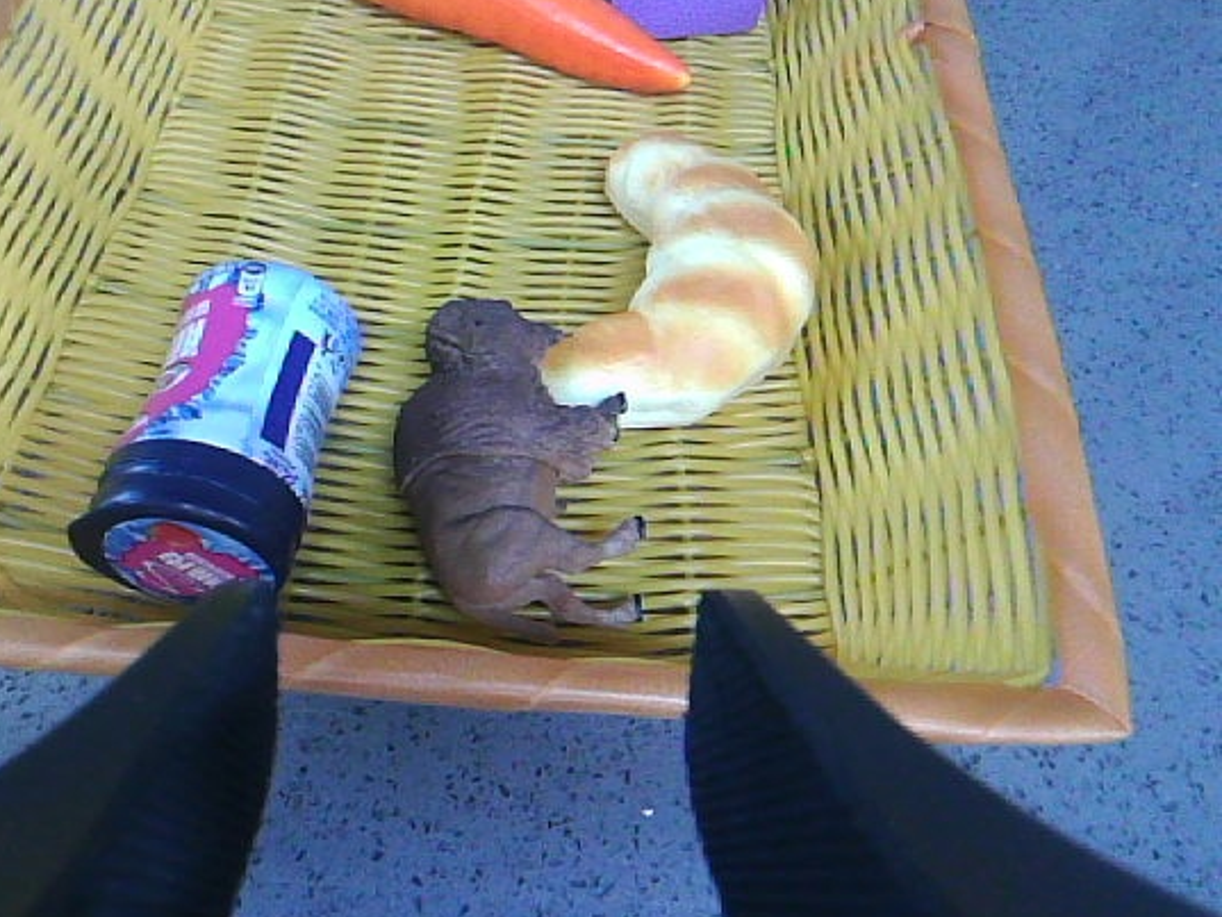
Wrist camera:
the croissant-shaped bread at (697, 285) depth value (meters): 0.306
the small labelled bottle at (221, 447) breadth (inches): 1.7
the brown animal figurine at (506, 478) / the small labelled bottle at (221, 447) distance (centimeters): 7.1
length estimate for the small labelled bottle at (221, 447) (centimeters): 8.8
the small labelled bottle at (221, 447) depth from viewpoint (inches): 9.9
